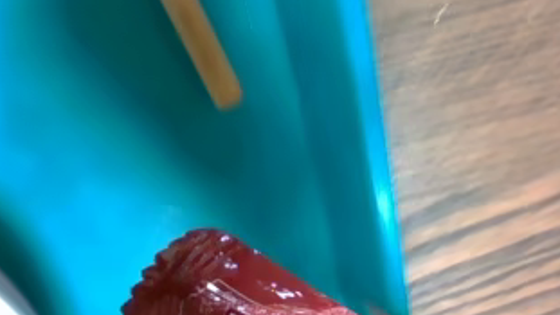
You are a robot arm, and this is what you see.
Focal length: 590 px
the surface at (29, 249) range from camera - 15.1 centimeters
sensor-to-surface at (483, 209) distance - 17.3 centimeters
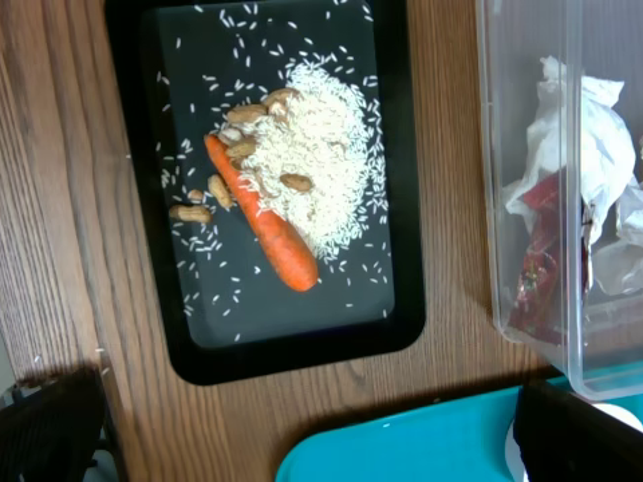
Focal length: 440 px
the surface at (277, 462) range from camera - 36.6 centimeters
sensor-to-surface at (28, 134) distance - 28.4 centimeters
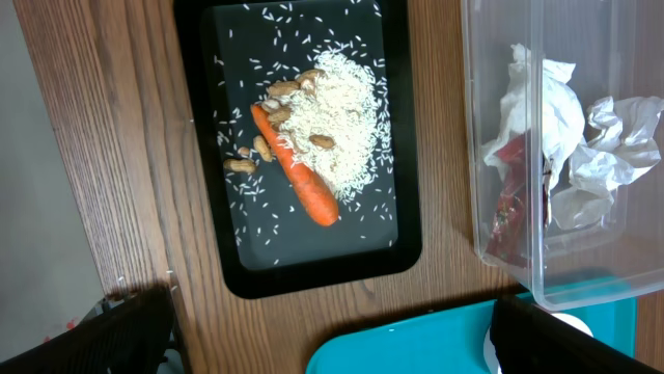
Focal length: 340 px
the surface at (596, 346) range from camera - 6.4 centimeters
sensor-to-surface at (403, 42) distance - 31.8 centimeters
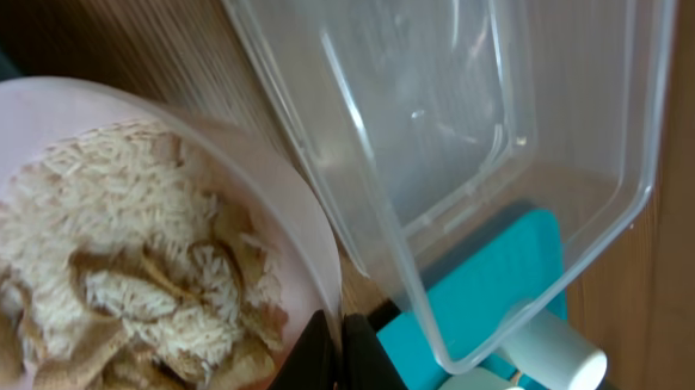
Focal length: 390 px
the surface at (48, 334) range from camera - 12.0 centimeters
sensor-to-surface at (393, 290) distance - 31.9 centimeters
